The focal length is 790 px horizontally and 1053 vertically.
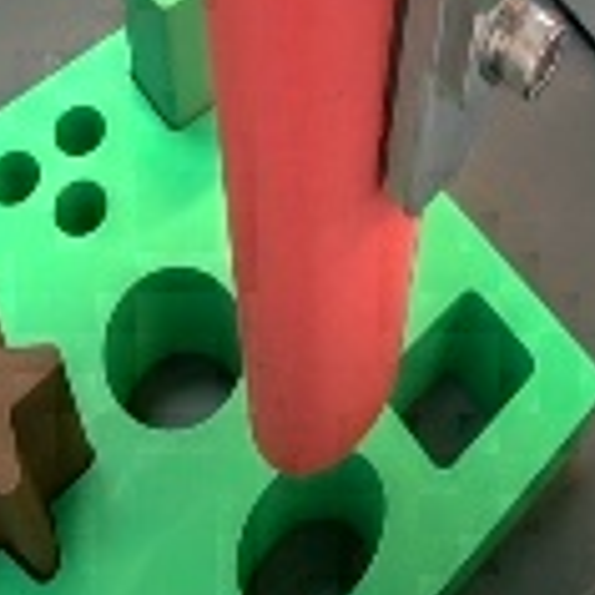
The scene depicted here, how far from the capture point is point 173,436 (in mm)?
277

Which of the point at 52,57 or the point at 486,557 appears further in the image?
the point at 52,57

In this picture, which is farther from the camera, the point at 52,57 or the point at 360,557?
the point at 52,57

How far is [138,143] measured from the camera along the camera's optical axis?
33.0cm

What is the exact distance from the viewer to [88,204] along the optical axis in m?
0.331

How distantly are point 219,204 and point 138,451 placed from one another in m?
0.085

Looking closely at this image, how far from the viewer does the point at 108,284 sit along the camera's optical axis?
30.2 centimetres

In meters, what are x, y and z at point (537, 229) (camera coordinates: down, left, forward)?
(-0.025, -0.115, 0.382)

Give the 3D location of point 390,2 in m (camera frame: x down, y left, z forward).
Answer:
(-0.032, -0.013, 0.112)

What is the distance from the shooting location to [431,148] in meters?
0.124

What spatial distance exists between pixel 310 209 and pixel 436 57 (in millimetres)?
34

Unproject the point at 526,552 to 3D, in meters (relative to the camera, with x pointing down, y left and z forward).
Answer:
(0.075, -0.091, 0.316)

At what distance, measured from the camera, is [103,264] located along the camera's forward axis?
0.305 m

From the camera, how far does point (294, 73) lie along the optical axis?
116 millimetres

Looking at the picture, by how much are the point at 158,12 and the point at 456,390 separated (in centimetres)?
17.0

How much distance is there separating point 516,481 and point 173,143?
0.169 meters

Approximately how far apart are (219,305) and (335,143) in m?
0.192

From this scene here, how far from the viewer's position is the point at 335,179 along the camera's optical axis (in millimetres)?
132

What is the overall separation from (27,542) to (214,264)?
0.350 ft

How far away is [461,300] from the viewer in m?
0.310
